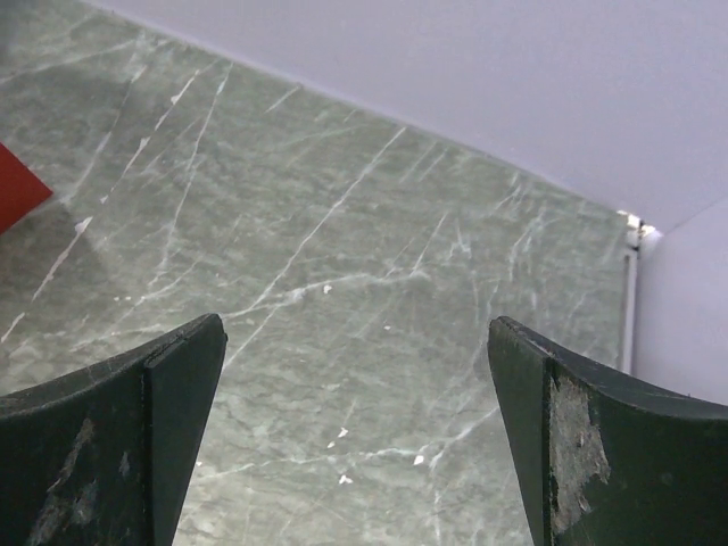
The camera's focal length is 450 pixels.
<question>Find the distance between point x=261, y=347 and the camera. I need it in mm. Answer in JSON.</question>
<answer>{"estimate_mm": 446}</answer>
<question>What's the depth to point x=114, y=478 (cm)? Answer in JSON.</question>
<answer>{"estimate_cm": 8.6}</answer>
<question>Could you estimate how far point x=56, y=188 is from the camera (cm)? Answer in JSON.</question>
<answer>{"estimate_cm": 47.4}</answer>
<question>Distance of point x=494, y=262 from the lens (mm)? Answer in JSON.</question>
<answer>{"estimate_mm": 535}</answer>
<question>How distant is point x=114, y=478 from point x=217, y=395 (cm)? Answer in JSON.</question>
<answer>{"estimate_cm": 35.7}</answer>
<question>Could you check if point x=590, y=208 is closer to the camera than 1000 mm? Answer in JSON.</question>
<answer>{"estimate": true}</answer>
